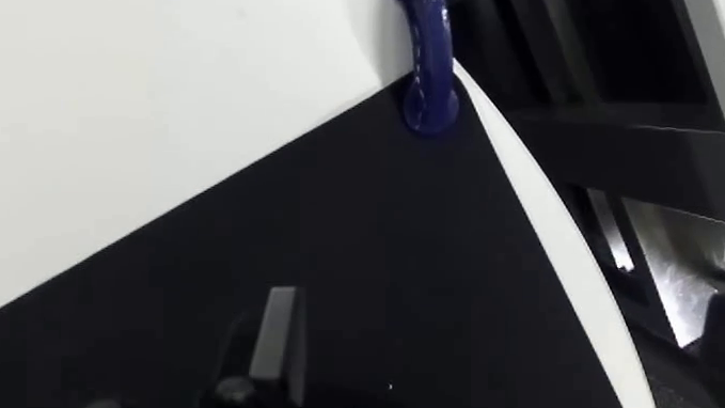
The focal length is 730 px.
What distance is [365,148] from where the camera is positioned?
1.283ft

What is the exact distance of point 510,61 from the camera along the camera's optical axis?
3.444 feet

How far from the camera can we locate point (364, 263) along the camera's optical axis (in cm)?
39.9

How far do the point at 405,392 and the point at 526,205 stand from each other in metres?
0.13

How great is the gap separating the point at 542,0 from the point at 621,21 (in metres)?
0.11

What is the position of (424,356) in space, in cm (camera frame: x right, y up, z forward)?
(3.5, -8.7, 41.3)

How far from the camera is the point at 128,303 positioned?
381 millimetres

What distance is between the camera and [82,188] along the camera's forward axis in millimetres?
370

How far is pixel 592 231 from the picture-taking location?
1.10 meters

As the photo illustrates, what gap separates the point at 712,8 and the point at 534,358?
21.7 cm

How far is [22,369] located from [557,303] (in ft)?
0.97

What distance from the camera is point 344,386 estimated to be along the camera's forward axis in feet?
1.33

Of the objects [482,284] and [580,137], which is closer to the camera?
[482,284]

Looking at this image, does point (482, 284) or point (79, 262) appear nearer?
point (79, 262)

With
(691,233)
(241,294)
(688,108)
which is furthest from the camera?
(691,233)

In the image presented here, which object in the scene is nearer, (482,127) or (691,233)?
(482,127)

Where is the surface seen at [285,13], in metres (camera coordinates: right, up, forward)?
(-0.039, 0.097, 0.375)

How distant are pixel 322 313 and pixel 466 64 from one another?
2.361 ft

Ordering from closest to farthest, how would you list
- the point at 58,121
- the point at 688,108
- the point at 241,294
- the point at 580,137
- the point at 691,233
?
the point at 58,121 < the point at 241,294 < the point at 688,108 < the point at 580,137 < the point at 691,233

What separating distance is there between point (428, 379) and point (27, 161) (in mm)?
243

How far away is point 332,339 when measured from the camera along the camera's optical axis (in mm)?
402

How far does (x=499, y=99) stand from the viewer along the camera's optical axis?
3.478 ft

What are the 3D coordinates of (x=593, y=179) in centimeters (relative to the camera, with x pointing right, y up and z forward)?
(24.3, 2.5, 77.1)
